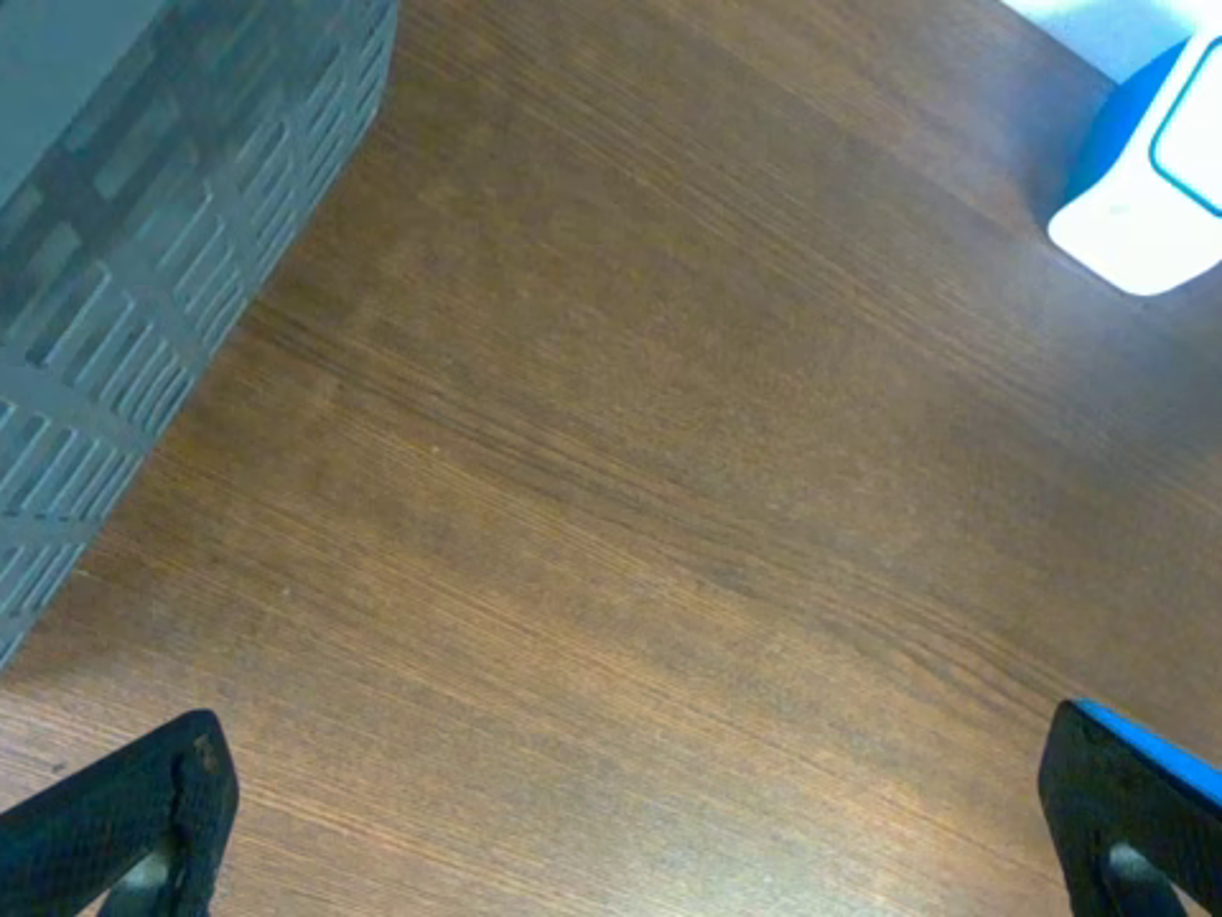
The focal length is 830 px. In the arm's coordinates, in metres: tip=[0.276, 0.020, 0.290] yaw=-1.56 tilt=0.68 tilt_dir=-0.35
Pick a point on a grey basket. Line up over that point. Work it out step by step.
Grey basket: pixel (85, 166)
Going straight down, the gripper lands at: (458, 639)
Error right in the picture ~ -0.091 m
Error up in the picture ~ 0.099 m
Picture right, in the arm's axes = (cos(yaw), sin(yaw)) = (cos(-1.56), sin(-1.56)) = (0.011, -1.000)
Picture up, in the arm's axes = (-sin(yaw), cos(yaw)) = (1.000, 0.011)
Move = error right * picture right + error up * picture up = -0.091 * (0.011, -1.000) + 0.099 * (1.000, 0.011) = (0.098, 0.092) m
New position = tip + move = (0.276, 0.020) + (0.098, 0.092) = (0.374, 0.112) m
Length of the move = sqrt(0.098**2 + 0.092**2) = 0.134 m
Already lined up (within 0.02 m)? 0.134 >= 0.02, so no
